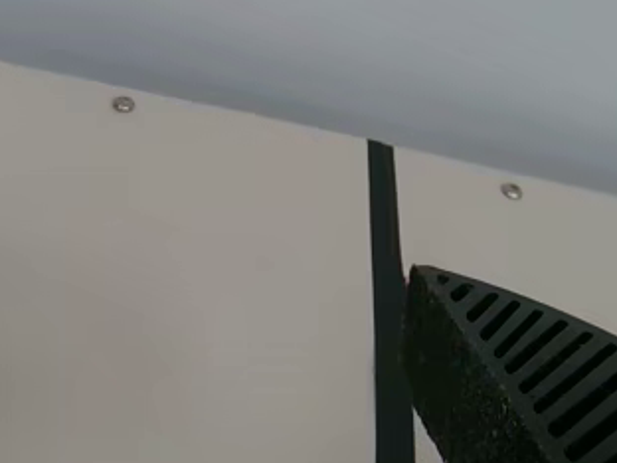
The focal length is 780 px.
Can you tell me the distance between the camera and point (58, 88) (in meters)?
0.49

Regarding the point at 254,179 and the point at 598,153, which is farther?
the point at 598,153

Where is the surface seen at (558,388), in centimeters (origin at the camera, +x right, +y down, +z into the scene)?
(2.8, 1.8, 9.1)

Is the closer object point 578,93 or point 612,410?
point 612,410

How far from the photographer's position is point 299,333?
40.6 cm

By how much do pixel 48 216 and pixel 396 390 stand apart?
0.21 metres

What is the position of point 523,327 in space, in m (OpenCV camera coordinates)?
(0.027, 0.012, 0.101)

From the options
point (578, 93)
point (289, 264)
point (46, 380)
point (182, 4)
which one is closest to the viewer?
point (46, 380)

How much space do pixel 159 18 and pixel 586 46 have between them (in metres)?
0.28

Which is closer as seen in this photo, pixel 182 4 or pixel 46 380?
pixel 46 380

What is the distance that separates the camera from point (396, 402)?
1.295 ft

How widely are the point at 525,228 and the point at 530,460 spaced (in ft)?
1.46

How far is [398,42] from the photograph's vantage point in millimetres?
551

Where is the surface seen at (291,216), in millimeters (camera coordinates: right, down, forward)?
(-11, -8, 463)

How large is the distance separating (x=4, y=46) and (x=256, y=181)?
223 millimetres

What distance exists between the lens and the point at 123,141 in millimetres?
469

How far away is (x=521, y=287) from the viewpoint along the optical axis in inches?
18.74

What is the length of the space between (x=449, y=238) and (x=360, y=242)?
0.06m

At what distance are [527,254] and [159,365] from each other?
0.24m

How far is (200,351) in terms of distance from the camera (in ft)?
1.25

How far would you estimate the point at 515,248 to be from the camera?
498 millimetres

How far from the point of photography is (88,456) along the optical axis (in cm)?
32.7

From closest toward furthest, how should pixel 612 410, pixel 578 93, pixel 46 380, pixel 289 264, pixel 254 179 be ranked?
pixel 612 410
pixel 46 380
pixel 289 264
pixel 254 179
pixel 578 93
